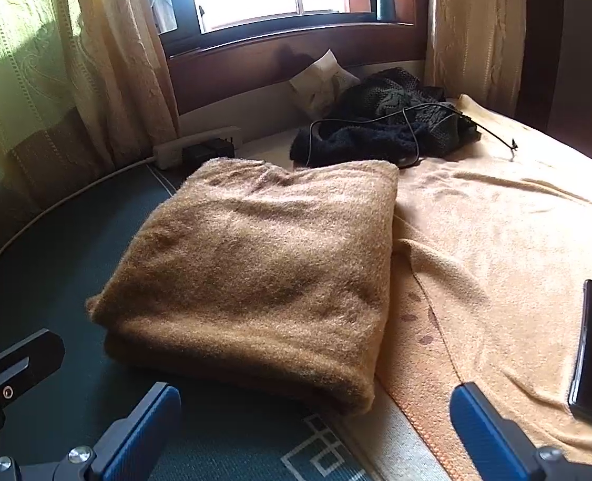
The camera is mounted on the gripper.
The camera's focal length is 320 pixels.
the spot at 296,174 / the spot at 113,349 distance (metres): 0.26
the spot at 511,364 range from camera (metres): 0.20
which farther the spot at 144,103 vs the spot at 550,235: spot at 144,103
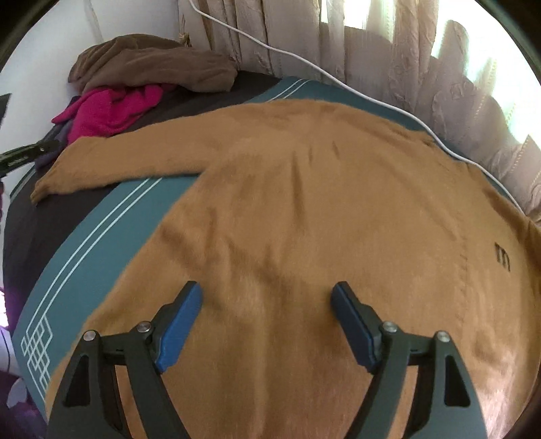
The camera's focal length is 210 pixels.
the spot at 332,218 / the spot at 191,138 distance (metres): 0.16
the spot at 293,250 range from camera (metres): 0.13
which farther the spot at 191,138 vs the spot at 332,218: spot at 191,138
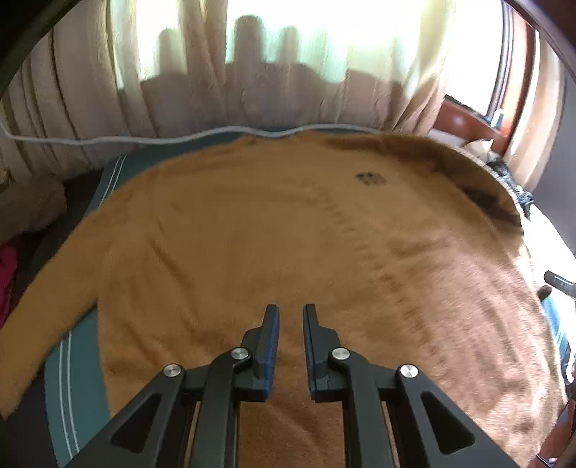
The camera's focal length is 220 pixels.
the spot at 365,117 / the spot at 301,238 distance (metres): 0.45
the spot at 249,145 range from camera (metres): 0.33
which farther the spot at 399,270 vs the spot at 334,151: spot at 334,151
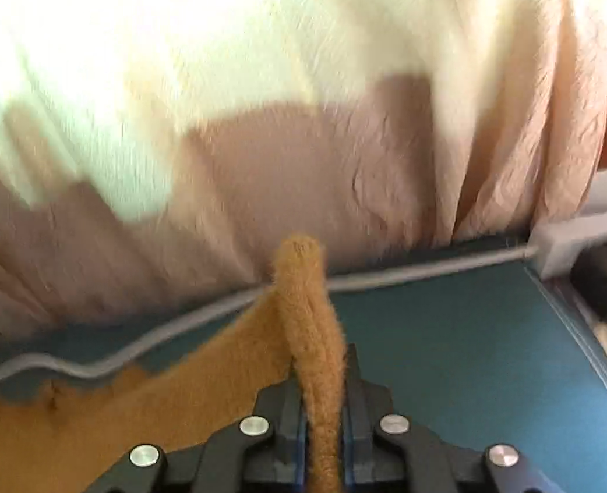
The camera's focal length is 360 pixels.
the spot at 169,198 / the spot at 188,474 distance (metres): 0.17
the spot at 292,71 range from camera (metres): 0.18
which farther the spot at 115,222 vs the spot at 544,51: spot at 115,222
